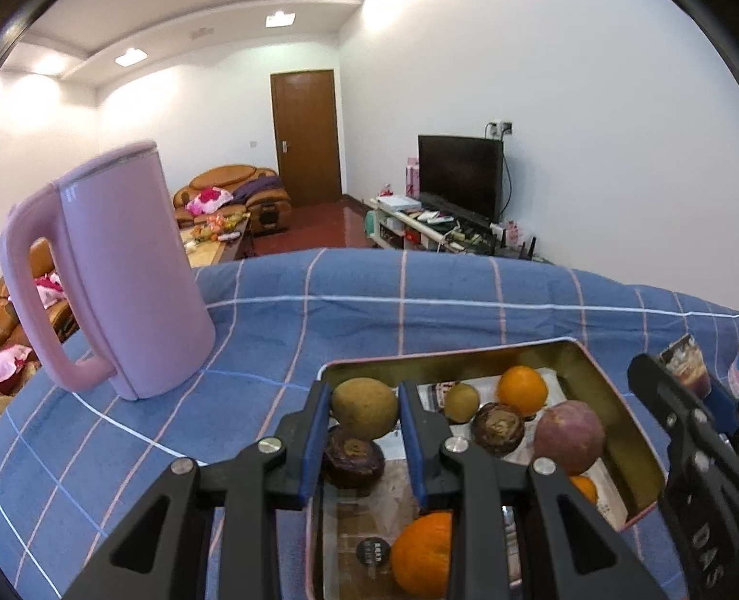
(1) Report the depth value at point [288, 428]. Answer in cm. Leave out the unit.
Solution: 8.7
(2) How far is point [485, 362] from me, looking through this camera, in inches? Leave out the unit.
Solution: 7.8
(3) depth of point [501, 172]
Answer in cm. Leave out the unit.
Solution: 125.9
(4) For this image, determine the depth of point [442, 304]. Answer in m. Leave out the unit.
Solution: 0.251
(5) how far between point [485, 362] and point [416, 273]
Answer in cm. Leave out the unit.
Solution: 10.6
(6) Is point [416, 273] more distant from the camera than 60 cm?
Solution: No
